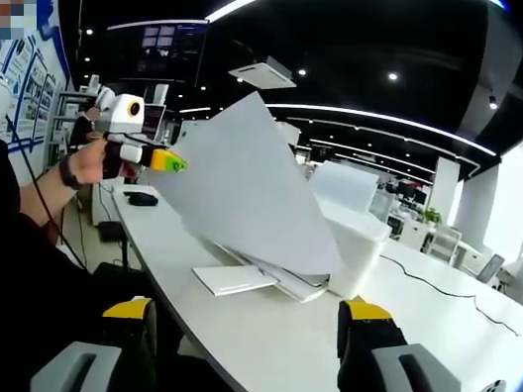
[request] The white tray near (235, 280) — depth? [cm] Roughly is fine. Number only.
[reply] 27
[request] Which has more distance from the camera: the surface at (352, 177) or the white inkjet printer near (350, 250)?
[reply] surface at (352, 177)
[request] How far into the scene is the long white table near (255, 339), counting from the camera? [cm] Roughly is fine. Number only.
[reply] 22
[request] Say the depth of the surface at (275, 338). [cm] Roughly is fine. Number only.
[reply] 23
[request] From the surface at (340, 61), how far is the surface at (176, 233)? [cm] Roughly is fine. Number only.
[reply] 335
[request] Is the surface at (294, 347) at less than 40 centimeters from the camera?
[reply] yes
